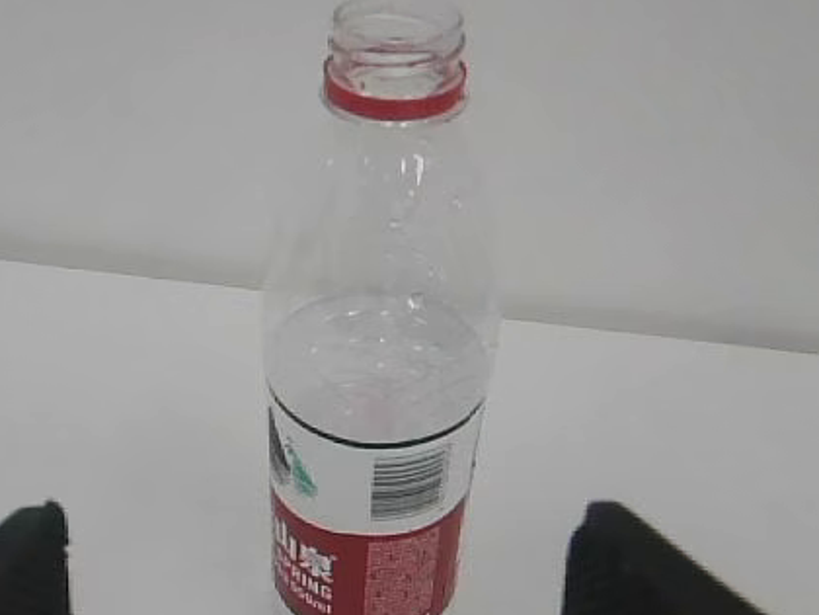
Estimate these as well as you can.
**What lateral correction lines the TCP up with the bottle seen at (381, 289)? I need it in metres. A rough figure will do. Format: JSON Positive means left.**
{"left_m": -0.02}

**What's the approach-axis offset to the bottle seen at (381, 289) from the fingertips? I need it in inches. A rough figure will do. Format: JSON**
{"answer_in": 5}

